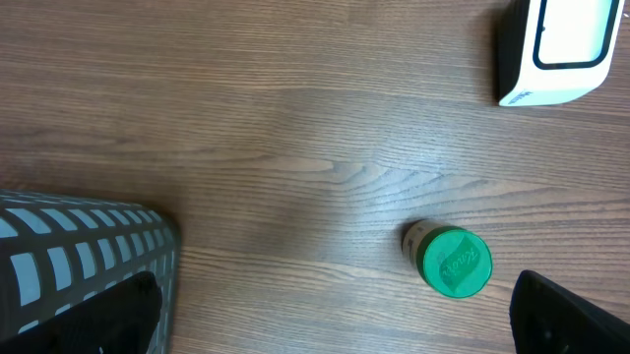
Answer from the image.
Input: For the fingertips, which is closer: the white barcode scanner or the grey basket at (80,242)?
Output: the grey basket
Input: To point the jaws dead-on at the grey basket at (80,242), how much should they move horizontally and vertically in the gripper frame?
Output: 14.9 cm to the left, 5.3 cm down
